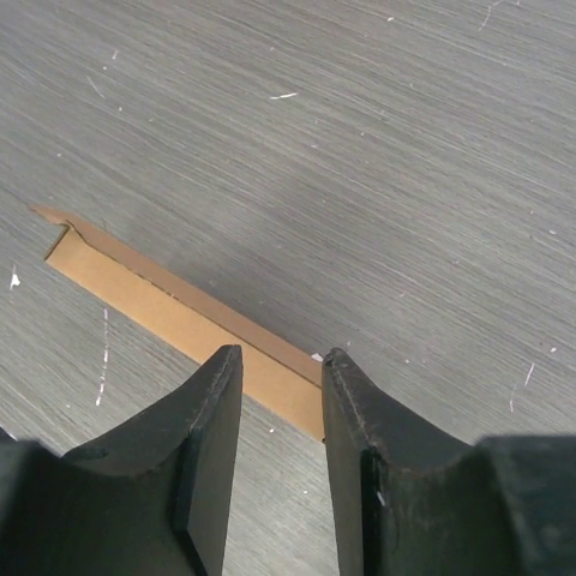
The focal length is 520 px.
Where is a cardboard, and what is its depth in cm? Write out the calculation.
Pixel: (159, 300)
Opposite edges: (166, 341), (198, 290)
Size in pixels = √((198 - 166)² + (341 - 290)²) = 60 px
True size ≈ 3.2 cm
Depth = focal length × true size / size in pixels = 520 × 3.2 / 60 = 27.7 cm
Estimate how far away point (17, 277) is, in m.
0.463
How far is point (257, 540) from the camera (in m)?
0.366
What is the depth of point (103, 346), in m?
0.429
